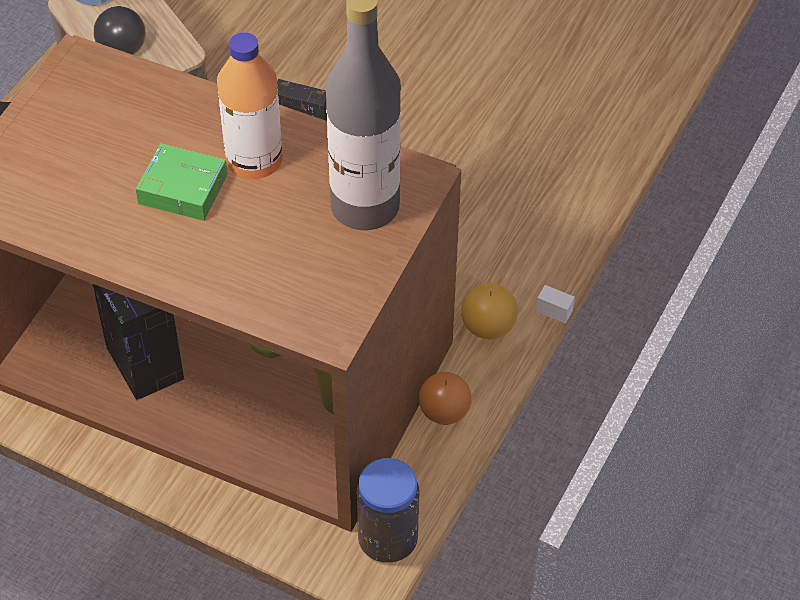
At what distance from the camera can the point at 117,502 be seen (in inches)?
81.86

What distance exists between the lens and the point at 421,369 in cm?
210.4

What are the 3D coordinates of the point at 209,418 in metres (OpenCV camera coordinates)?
(-0.231, 0.144, 2.125)

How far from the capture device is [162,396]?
214.4 centimetres

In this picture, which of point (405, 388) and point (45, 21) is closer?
point (405, 388)

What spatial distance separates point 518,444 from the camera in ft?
9.738

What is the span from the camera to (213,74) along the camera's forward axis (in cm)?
249.7

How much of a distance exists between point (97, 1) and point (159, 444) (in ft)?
2.030

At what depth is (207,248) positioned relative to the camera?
1881 millimetres

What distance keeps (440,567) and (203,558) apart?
384mm

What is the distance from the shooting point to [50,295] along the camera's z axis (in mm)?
2237

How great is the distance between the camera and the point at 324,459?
2091 mm

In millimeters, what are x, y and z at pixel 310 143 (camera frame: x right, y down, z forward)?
(-101, -176, 1973)

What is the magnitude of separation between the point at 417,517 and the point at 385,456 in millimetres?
119

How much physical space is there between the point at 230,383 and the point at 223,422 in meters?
0.057

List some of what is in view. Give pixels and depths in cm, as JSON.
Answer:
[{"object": "box", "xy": [140, 342], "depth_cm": 205.8}, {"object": "bottle", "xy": [363, 126], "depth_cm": 176.5}]

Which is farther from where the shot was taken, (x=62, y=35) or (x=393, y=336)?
(x=62, y=35)

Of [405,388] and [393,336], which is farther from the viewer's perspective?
[405,388]
